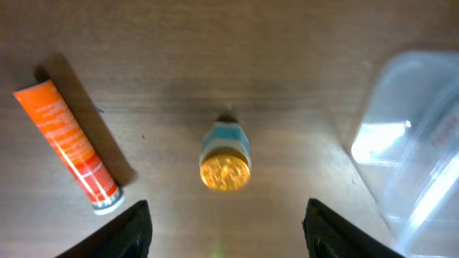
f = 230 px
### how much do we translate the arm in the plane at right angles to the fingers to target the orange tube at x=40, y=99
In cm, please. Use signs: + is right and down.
[-14.9, -1.3]

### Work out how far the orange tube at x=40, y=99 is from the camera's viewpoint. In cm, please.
18.1

